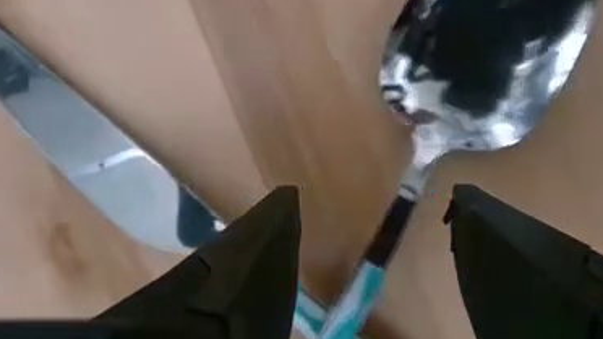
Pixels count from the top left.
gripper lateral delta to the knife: left 72 mm
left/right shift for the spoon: right 21 mm
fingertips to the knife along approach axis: 12 mm
